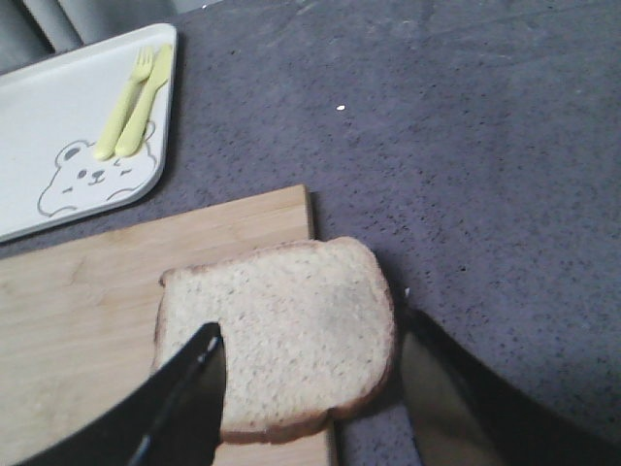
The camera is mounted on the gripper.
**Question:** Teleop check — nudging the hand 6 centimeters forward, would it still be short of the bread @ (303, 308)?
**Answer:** Yep.

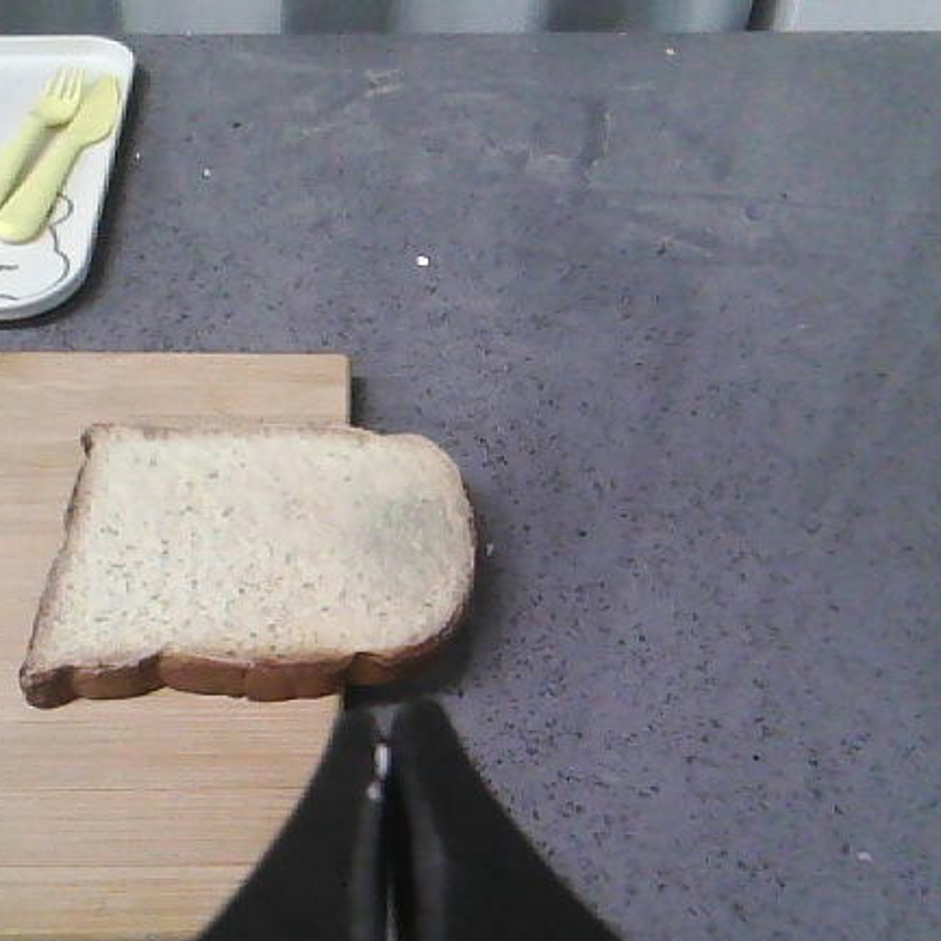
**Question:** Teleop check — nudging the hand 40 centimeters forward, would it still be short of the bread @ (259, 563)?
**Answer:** Nope.

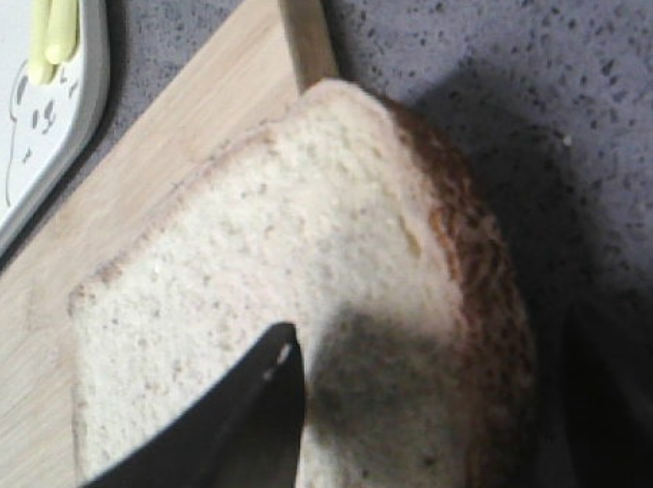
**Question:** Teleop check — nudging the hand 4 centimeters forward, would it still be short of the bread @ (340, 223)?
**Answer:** Nope.

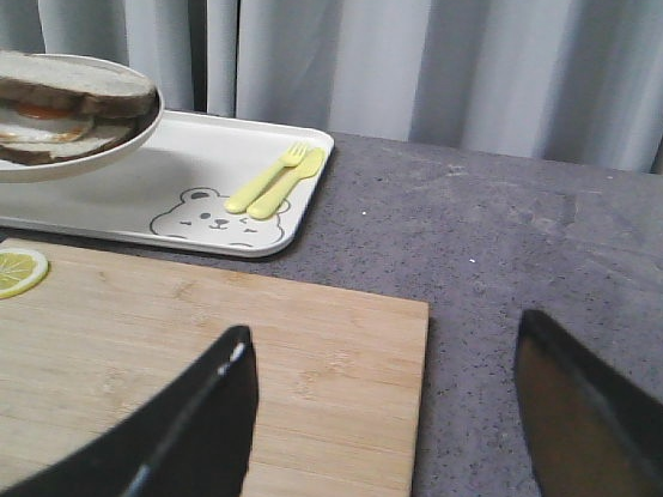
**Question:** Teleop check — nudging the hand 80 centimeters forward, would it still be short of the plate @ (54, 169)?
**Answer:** Nope.

